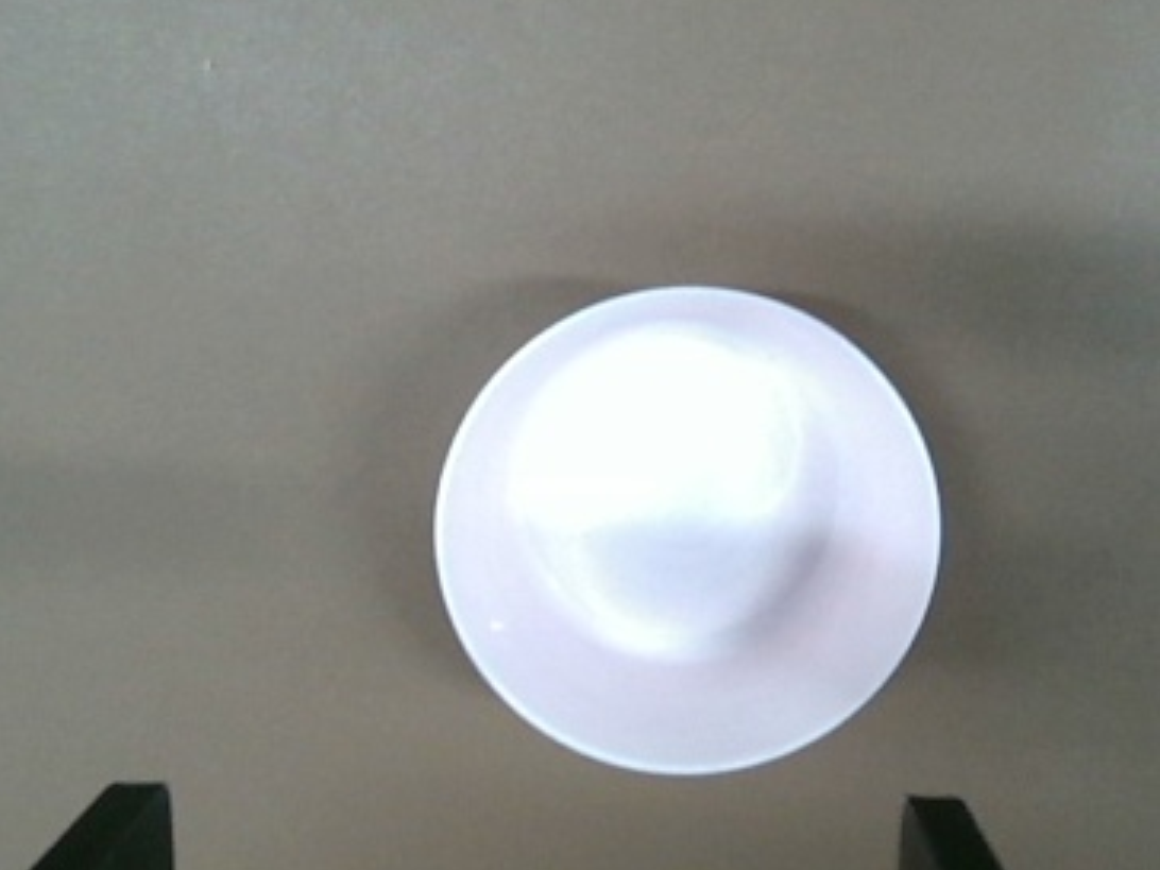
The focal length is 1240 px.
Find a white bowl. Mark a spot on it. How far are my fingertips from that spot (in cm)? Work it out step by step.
Where the fingertips would meet: at (538, 866), depth ≈ 16.4 cm
White bowl: at (693, 527), depth ≈ 32.8 cm
Ahead = object depth − fingertip depth = 32.8 − 16.4 = 16.4 cm
Right of the fingertips ≈ 3.1 cm
Down from the fingertips ≈ -2.8 cm
Straight-line distance = √(ahead² + right² + down²) = √(16.4² + 3.1² + (-2.8)²) = 16.9 cm
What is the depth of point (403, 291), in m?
0.319
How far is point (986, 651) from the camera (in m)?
0.335
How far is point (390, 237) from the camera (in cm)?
31.7
